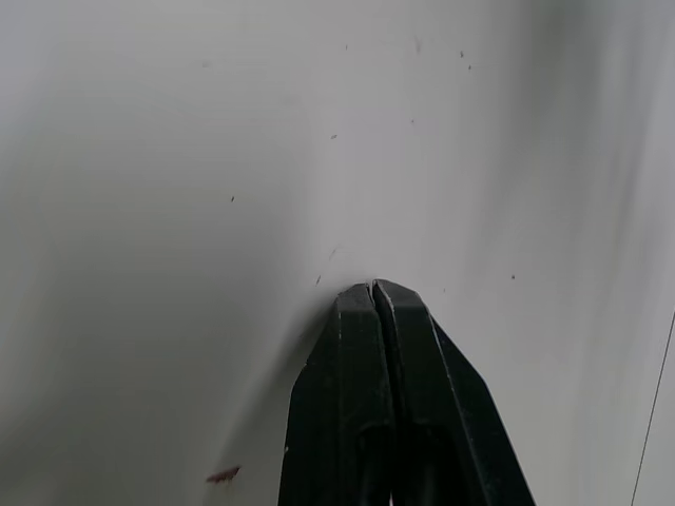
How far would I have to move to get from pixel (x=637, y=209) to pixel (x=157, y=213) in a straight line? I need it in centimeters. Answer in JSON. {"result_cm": 22.7}
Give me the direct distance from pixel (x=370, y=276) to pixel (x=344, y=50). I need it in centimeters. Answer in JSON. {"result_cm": 5.3}
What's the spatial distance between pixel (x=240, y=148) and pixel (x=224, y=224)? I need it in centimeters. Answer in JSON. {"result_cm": 1.5}
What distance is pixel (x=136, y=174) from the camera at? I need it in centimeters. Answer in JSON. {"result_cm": 7.0}
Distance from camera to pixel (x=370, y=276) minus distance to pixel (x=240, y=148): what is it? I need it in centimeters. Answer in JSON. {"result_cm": 2.3}
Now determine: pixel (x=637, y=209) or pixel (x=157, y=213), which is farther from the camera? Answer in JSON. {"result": "pixel (x=637, y=209)"}
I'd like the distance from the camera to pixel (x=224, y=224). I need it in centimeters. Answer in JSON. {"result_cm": 7.9}
